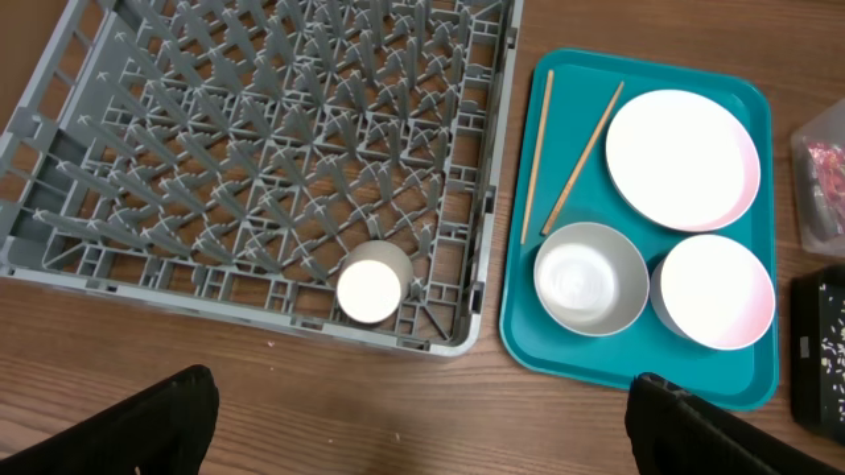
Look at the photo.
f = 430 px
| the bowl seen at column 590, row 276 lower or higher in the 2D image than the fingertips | higher |
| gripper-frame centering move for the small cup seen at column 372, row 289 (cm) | left 4.4, down 13.2 |
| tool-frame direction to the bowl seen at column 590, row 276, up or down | down |
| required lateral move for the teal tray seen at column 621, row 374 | right |
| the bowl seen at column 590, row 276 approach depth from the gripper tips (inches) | 13.6 |
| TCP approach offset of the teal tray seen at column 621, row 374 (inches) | 11.1 |
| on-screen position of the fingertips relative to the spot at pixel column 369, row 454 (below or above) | above |
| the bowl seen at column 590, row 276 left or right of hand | right |
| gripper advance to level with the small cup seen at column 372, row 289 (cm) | 24.5 |
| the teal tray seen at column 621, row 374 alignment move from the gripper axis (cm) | right 21.4, down 26.3 |
